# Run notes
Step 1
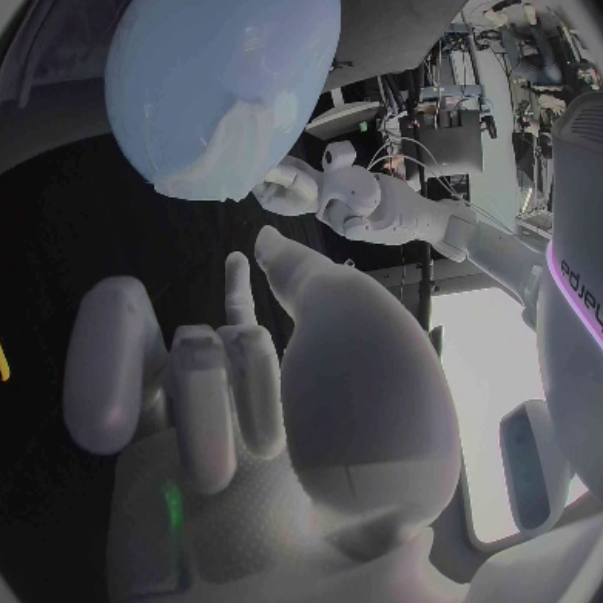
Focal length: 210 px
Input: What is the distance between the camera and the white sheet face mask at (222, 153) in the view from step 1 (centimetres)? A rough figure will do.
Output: ~12 centimeters
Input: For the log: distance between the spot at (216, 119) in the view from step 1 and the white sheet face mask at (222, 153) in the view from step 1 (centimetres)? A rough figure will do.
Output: ~2 centimeters
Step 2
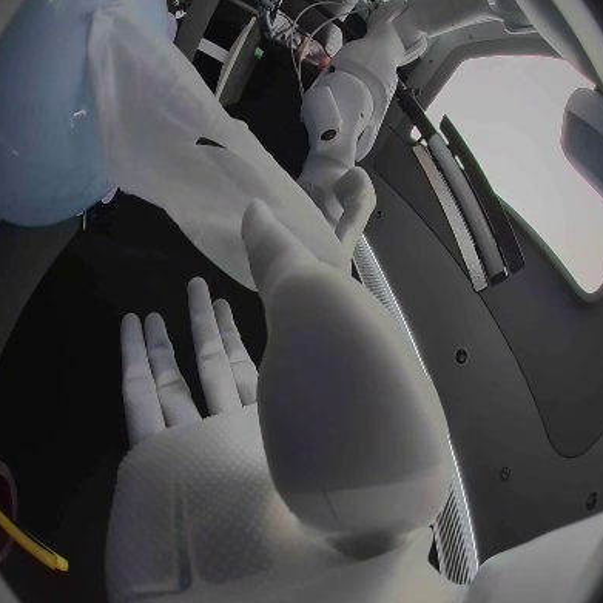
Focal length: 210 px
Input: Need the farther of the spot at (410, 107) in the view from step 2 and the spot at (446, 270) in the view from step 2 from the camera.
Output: The spot at (446, 270) in the view from step 2
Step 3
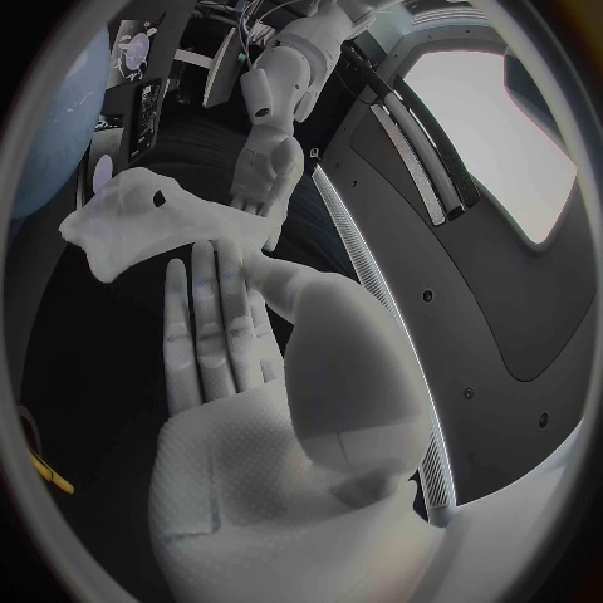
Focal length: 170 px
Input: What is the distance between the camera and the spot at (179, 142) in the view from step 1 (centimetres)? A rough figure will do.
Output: ~10 centimeters
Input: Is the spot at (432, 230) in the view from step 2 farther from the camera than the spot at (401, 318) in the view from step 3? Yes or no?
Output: Yes
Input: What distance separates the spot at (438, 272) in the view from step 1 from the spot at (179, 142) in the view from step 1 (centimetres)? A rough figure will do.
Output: ~311 centimeters
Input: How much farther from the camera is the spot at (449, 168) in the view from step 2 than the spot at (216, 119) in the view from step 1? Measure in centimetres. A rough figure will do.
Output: 32 centimeters
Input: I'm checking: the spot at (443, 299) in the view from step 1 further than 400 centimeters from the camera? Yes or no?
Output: No
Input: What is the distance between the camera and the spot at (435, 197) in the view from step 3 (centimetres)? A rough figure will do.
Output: ~30 centimeters
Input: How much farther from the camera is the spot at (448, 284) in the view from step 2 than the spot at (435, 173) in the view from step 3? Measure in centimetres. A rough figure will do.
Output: 107 centimeters
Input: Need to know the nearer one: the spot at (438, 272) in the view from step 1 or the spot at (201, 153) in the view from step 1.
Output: The spot at (201, 153) in the view from step 1
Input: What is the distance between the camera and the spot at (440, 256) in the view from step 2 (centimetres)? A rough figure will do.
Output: ~146 centimeters
